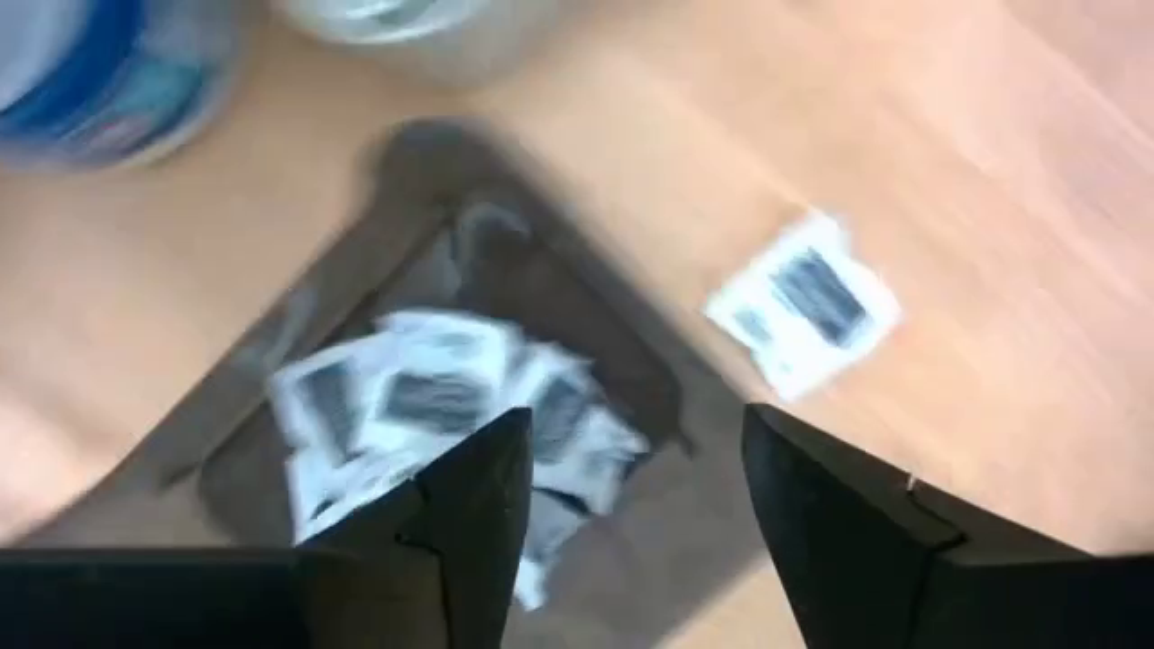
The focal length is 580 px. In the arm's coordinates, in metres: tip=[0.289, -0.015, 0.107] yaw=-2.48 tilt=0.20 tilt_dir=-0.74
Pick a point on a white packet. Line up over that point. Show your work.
White packet: pixel (554, 521)
Spot straight below the gripper: (620, 330)
Gap right in the picture ~ -0.025 m
Gap up in the picture ~ -0.076 m
Picture right, in the arm's axes = (cos(yaw), sin(yaw)) = (cos(-2.48), sin(-2.48)) = (-0.789, -0.614)
Picture up, in the arm's axes = (-sin(yaw), cos(yaw)) = (0.614, -0.789)
Move = gap right * picture right + gap up * picture up = -0.025 * (-0.789, -0.614) + (-0.076) * (0.614, -0.789) = (-0.027, 0.075) m
Target = tip + move = (0.289, -0.015) + (-0.027, 0.075) = (0.262, 0.060) m
Distance to move = sqrt((-0.027)**2 + 0.075**2) = 0.080 m
Lined up already (within 0.02 m)? 0.080 >= 0.02, so no
